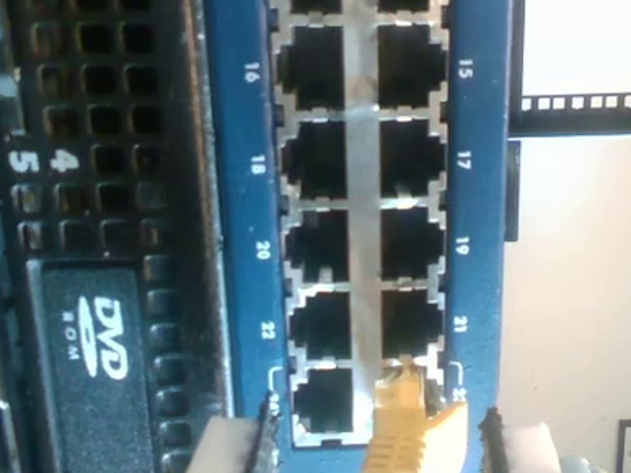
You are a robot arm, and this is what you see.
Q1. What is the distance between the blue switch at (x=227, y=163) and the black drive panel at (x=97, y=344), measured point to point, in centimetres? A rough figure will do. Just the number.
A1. 3

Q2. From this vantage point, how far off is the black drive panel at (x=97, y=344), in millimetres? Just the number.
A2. 151

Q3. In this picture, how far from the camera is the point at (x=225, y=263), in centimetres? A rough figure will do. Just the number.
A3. 16

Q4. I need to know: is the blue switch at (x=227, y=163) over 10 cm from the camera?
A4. Yes

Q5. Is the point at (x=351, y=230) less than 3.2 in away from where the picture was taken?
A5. No

